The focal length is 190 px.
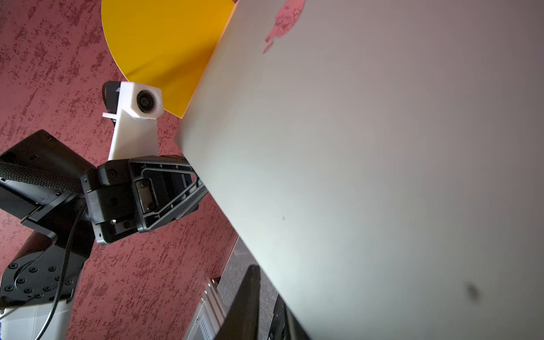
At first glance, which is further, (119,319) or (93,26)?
(119,319)

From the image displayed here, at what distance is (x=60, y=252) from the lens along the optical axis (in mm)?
210

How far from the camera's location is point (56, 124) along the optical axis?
1.512 feet

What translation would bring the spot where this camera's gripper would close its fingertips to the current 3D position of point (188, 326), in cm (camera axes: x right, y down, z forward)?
(-32.9, 55.9, 68.4)

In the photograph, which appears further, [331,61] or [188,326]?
[188,326]

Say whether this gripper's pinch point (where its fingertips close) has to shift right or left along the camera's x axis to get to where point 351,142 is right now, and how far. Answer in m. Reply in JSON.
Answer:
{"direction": "right", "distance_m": 0.025}

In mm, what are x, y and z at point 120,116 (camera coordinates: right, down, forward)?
(-153, -49, 196)

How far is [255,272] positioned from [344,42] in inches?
3.64

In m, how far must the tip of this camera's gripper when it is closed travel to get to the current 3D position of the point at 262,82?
0.10

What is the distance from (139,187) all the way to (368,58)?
21.0 cm

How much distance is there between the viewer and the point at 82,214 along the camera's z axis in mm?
223

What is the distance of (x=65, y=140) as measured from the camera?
475 millimetres

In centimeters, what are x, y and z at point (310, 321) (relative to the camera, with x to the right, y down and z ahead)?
(1.4, 4.7, 6.2)

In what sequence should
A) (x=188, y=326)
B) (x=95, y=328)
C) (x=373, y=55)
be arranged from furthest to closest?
(x=188, y=326) > (x=95, y=328) > (x=373, y=55)

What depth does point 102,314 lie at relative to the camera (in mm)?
594

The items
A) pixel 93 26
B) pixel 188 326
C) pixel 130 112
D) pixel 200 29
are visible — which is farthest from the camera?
pixel 188 326

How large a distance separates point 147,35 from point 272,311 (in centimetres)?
63.4

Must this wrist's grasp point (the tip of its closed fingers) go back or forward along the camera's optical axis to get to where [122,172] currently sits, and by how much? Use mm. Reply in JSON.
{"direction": "forward", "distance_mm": 89}

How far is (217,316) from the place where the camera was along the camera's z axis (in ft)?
2.21

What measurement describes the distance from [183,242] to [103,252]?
0.737 ft

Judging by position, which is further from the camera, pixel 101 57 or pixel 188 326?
pixel 188 326

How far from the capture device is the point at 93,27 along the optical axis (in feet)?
1.53

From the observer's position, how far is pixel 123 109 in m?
0.20

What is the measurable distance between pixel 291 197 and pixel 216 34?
34.8 cm

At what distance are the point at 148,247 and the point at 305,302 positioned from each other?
0.73m

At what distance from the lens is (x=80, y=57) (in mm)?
464

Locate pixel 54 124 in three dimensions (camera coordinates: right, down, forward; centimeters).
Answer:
(-51.8, -9.5, 45.9)
